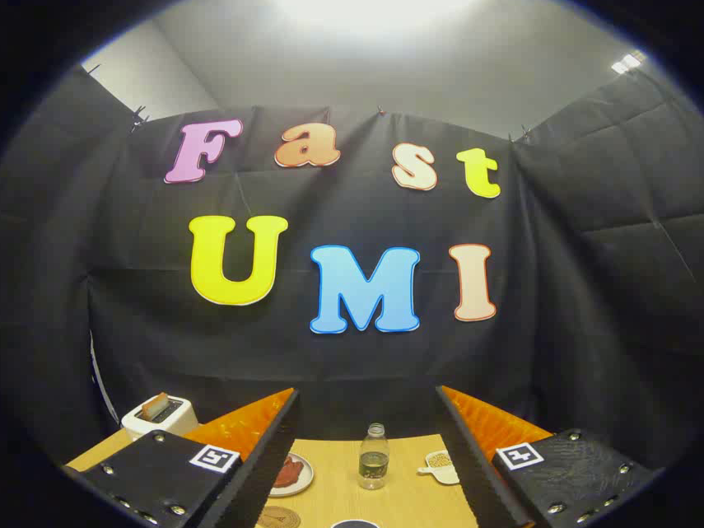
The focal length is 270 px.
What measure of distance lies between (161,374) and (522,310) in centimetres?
134.2

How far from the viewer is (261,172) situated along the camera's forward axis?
868 millimetres

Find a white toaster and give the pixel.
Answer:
(158, 413)

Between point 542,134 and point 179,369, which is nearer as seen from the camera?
point 179,369

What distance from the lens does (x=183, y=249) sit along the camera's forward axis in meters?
0.767

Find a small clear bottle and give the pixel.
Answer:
(373, 459)

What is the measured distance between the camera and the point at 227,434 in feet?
0.273

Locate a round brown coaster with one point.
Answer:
(278, 518)

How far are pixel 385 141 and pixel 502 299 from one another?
0.838m

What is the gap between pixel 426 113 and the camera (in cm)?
109.9

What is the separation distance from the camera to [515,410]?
782 millimetres

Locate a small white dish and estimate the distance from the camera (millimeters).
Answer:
(441, 473), 415 millimeters

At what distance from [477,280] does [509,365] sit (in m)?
0.402

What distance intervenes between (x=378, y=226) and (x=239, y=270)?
0.474 meters

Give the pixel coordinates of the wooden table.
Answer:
[412, 506]

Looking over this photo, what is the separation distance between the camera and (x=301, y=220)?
2.796 ft

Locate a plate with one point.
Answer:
(309, 477)

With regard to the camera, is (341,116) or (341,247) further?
(341,116)

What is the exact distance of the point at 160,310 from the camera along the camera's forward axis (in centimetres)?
71.7

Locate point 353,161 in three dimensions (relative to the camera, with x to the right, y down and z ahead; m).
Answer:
(0.001, -0.432, 0.930)

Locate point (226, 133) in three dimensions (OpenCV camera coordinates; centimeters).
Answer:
(-50.6, -61.1, 88.0)

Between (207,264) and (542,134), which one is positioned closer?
(207,264)

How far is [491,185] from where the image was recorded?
100.1cm
